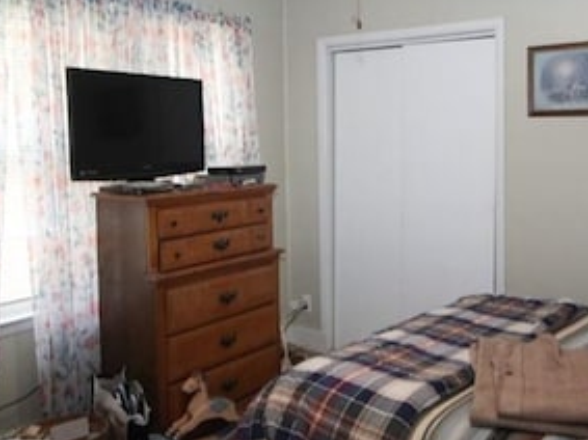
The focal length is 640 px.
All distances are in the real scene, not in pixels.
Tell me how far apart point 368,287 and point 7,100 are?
2328 mm

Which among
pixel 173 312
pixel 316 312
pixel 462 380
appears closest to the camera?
pixel 462 380

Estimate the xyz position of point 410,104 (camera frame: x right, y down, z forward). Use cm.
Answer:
(73, -71, 385)

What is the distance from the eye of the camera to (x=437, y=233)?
12.5 feet

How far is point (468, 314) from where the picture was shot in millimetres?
2526

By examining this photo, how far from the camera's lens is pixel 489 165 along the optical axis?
3551mm

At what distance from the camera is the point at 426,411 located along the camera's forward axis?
1745 mm

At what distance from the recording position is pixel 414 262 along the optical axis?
3952 mm

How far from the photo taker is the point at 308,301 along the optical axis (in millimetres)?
4500

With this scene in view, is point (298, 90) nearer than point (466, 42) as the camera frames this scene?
No

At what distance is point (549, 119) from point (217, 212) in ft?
5.91

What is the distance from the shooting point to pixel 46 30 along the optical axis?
10.3 ft

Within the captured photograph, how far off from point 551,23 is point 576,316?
5.26 ft

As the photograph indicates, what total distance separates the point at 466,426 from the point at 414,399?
0.17m

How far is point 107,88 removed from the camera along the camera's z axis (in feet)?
10.2

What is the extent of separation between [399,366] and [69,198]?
1.96m

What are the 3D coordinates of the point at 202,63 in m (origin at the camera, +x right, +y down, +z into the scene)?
(-0.52, -0.93, 3.80)

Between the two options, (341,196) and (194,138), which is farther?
(341,196)

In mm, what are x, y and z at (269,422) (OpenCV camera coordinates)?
(-61, 590, 1963)

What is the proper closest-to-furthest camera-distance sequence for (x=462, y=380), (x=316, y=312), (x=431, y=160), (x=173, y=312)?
(x=462, y=380) → (x=173, y=312) → (x=431, y=160) → (x=316, y=312)

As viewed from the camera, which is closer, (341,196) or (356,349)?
(356,349)

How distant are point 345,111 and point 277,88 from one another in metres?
0.52

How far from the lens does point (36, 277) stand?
10.5 ft
